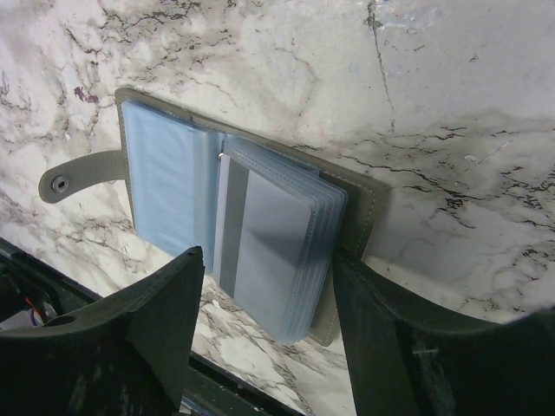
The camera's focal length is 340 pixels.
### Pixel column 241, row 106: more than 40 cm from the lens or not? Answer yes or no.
No

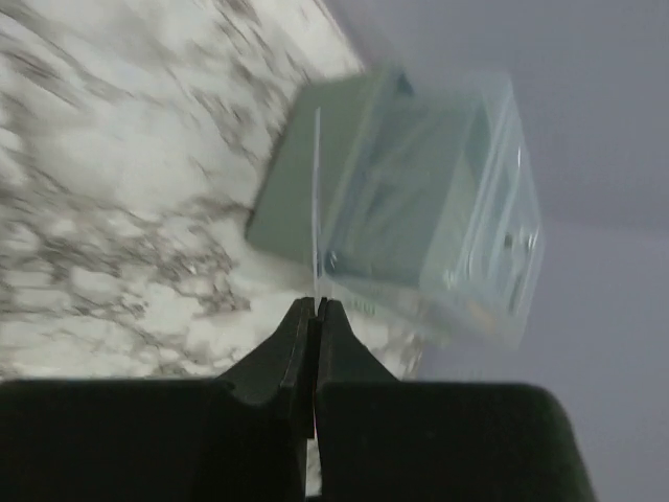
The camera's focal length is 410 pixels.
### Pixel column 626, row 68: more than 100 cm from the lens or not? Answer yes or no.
No

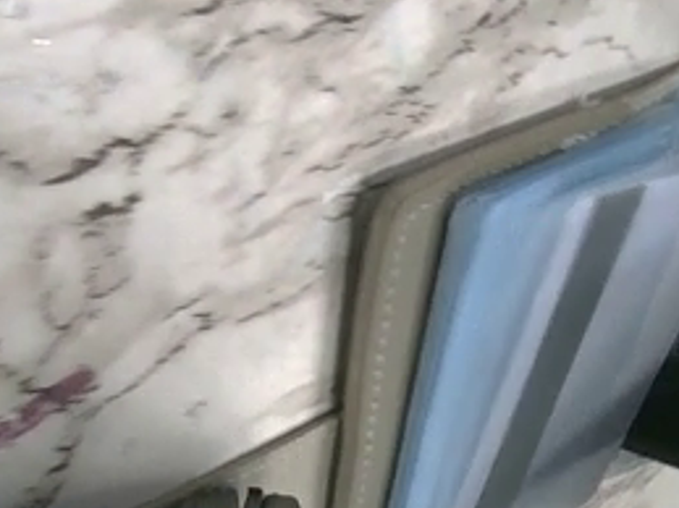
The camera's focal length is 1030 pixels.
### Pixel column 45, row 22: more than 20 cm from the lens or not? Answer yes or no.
No

